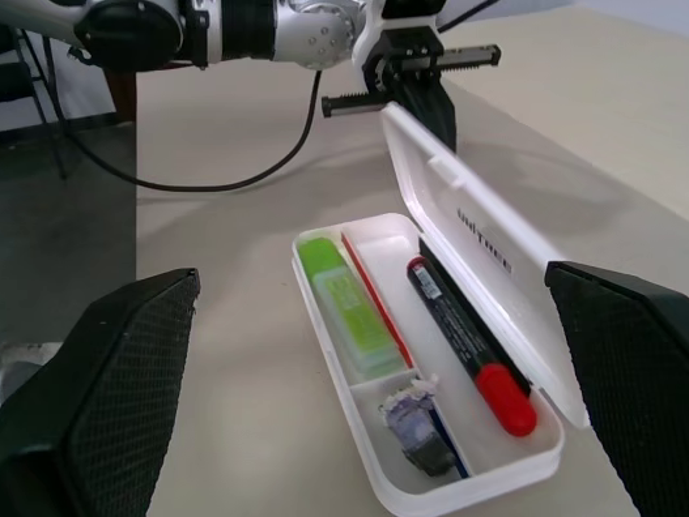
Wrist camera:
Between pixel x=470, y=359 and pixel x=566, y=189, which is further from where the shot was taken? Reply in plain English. Of the two, pixel x=566, y=189 and pixel x=470, y=359, the farther is pixel x=566, y=189.
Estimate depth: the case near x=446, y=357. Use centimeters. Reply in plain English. From the viewpoint of this photo, the case near x=446, y=357 is 29.0 cm away.
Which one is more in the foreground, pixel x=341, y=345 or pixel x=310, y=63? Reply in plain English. Between pixel x=341, y=345 and pixel x=310, y=63, the one that comes first in depth is pixel x=341, y=345.
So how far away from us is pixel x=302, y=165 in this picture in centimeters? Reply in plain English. In this image, the depth of pixel x=302, y=165 is roughly 46.9 cm.
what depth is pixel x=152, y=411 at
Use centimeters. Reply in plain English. Pixel x=152, y=411 is at a depth of 7.7 cm.
